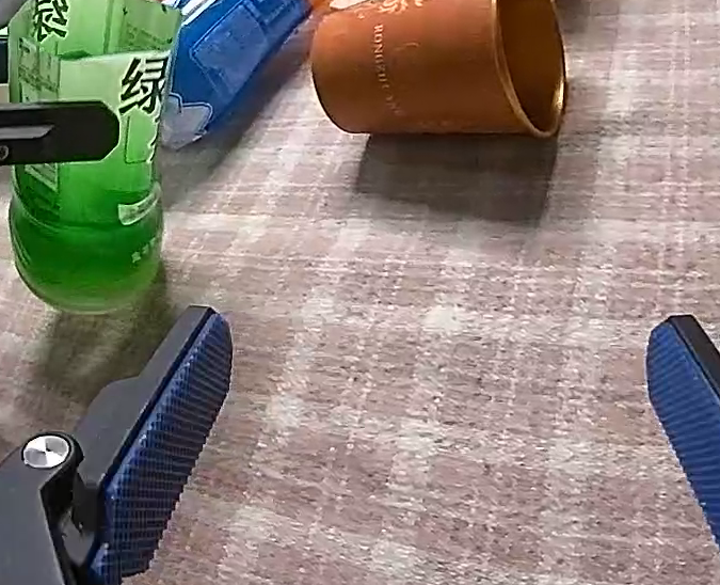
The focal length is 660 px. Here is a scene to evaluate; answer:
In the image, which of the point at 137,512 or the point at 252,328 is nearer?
the point at 137,512

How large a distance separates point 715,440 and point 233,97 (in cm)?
27.4

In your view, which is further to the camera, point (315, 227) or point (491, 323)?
point (315, 227)

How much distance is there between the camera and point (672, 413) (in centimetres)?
10.4

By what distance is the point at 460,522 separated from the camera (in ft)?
0.594

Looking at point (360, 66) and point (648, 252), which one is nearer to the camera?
point (648, 252)

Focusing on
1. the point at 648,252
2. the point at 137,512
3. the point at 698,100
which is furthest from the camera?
the point at 698,100

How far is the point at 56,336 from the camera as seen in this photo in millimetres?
287

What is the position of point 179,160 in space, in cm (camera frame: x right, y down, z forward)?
(-9.4, -6.5, 32.5)

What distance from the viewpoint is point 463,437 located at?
0.194 meters

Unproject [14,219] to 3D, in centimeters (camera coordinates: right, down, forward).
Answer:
(-13.0, -2.1, 22.3)

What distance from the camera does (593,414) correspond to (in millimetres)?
182

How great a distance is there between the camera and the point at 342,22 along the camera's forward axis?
9.46 inches

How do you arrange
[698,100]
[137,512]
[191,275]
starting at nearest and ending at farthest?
[137,512]
[698,100]
[191,275]

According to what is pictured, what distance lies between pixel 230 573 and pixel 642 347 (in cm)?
14.7

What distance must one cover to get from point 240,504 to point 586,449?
0.362ft

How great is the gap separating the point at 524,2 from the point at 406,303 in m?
0.126

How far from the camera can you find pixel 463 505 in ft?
0.601

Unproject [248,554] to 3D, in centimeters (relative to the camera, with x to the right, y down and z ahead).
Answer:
(-3.7, 8.6, 19.9)

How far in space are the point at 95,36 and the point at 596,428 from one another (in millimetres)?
190

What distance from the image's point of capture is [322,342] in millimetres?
231

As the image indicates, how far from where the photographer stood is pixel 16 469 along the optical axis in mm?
79

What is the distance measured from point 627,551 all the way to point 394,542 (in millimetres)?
66
